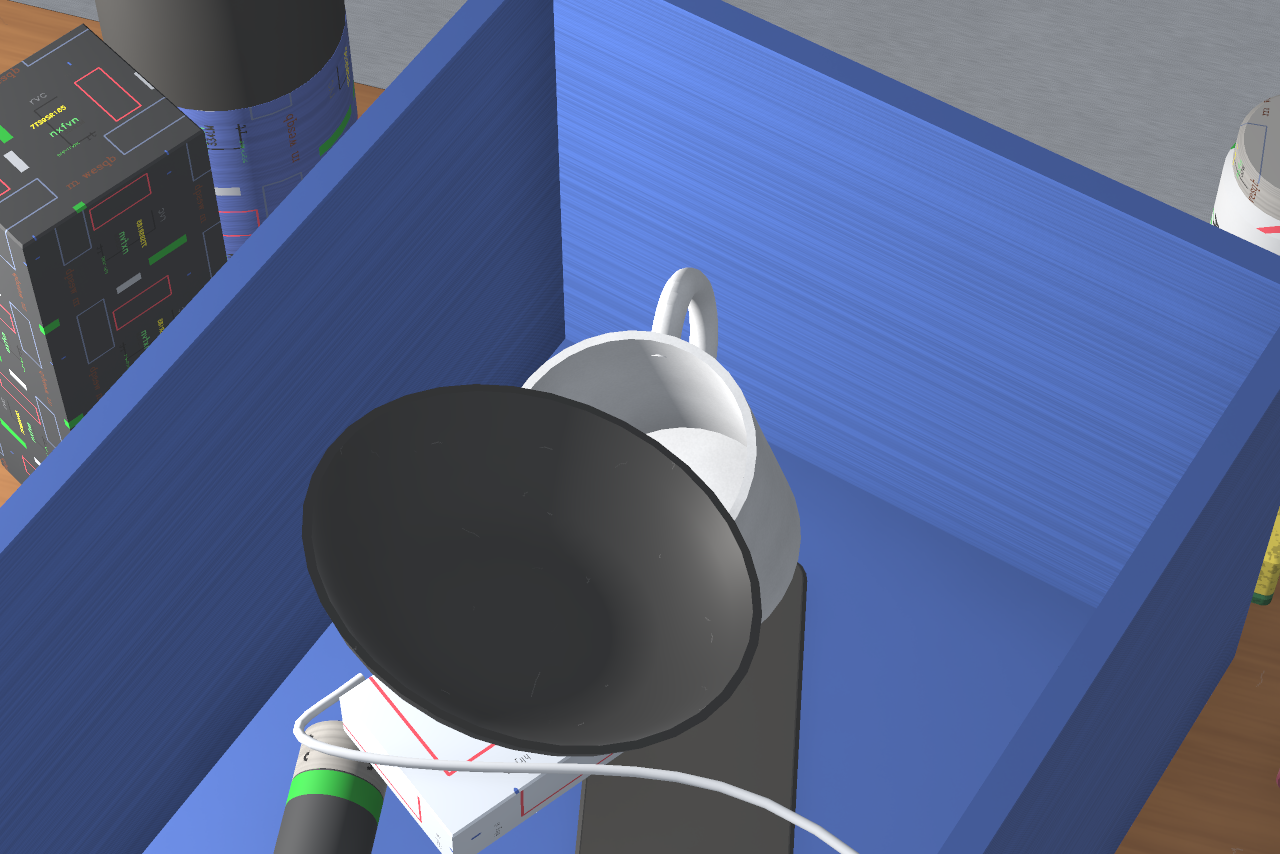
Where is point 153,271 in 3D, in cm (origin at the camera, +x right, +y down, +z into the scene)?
(-16.8, -5.4, 104.4)

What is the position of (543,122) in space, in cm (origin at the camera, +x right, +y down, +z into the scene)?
(-3.5, -11.0, 108.9)

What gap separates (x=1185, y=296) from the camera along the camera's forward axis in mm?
972

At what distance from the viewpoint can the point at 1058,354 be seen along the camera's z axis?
3.384ft

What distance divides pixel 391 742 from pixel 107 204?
0.20 metres

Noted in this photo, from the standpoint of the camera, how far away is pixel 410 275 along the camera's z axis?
41.26 inches

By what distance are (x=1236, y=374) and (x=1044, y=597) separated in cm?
17.3

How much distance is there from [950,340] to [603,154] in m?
0.14

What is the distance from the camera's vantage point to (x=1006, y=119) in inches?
91.90

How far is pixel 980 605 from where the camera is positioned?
1130mm

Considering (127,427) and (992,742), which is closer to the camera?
(127,427)

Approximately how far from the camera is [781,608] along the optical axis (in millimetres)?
1120

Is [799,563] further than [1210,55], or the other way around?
[1210,55]

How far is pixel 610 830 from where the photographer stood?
41.96 inches

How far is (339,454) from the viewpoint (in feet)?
3.03

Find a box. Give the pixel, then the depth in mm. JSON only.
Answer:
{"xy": [90, 234], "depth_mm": 1007}

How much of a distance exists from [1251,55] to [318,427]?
148.8cm
